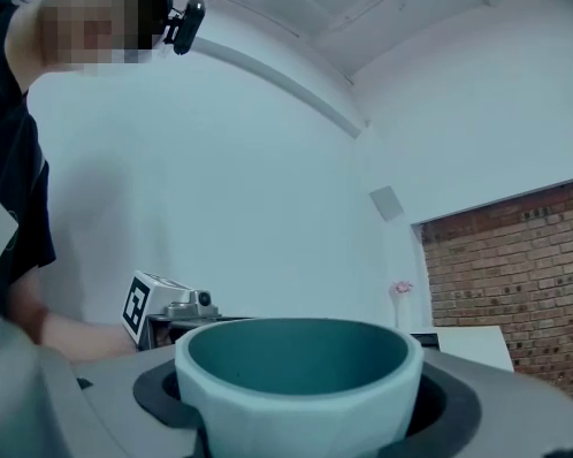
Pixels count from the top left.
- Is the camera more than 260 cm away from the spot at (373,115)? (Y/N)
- N
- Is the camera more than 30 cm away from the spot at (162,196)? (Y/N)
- Y
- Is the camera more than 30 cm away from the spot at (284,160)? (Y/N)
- Y
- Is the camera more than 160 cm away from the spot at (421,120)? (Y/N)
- N
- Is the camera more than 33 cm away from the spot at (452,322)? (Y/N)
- Y
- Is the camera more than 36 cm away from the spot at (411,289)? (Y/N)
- Y
